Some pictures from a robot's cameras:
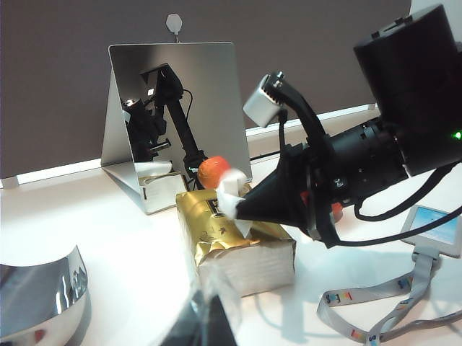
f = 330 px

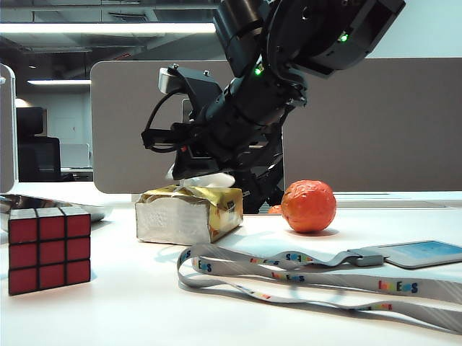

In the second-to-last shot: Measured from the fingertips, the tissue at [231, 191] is 8.3 inches away.
